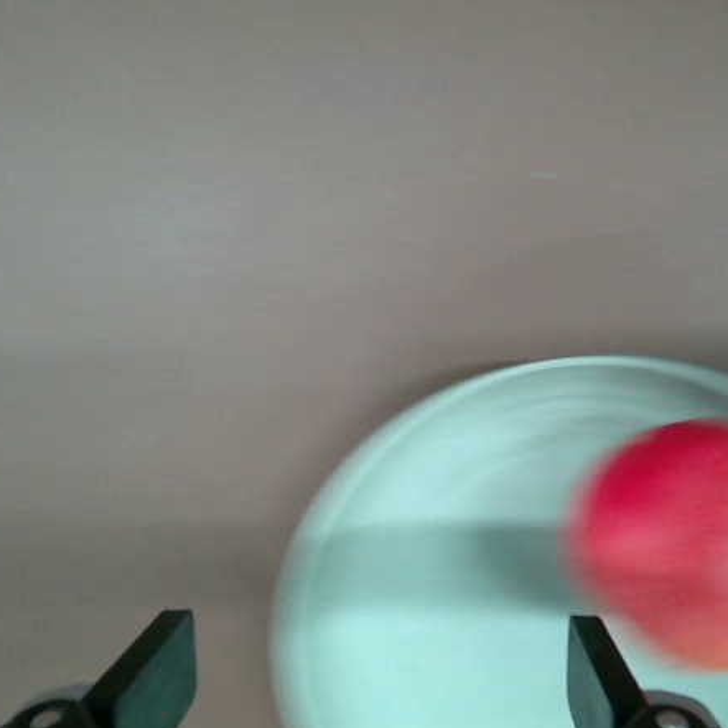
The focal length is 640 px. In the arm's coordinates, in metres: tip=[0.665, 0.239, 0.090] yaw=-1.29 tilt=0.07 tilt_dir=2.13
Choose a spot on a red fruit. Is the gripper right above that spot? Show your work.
Red fruit: pixel (704, 544)
Going straight down, the gripper lands at: (414, 525)
Gap right in the picture ~ 0.087 m
Gap up in the picture ~ 0.014 m (measured parallel to the ground, though from here the point appears below the landing spot)
Picture right, in the arm's axes = (cos(yaw), sin(yaw)) = (cos(-1.29), sin(-1.29)) = (0.277, -0.961)
Picture up, in the arm's axes = (-sin(yaw), cos(yaw)) = (0.961, 0.277)
Move = gap right * picture right + gap up * picture up = 0.087 * (0.277, -0.961) + 0.014 * (0.961, 0.277) = (0.038, -0.080) m
Goal = tip + move = (0.665, 0.239) + (0.038, -0.080) = (0.703, 0.159) m
Distance to move = sqrt(0.038**2 + (-0.080)**2) = 0.089 m
Lined up (within 0.02 m)? 0.089 >= 0.02, so no
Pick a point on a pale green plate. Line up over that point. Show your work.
Pale green plate: pixel (442, 661)
Going straight down, the gripper lands at: (414, 525)
Gap right in the picture ~ 0.010 m
Gap up in the picture ~ -0.058 m
Picture right, in the arm's axes = (cos(yaw), sin(yaw)) = (cos(-1.29), sin(-1.29)) = (0.277, -0.961)
Picture up, in the arm's axes = (-sin(yaw), cos(yaw)) = (0.961, 0.277)
Move = gap right * picture right + gap up * picture up = 0.010 * (0.277, -0.961) + (-0.058) * (0.961, 0.277) = (-0.053, -0.026) m
Goal = tip + move = (0.665, 0.239) + (-0.053, -0.026) = (0.612, 0.213) m
Distance to move = sqrt((-0.053)**2 + (-0.026)**2) = 0.059 m
Lined up already (within 0.02 m)? 0.059 >= 0.02, so no
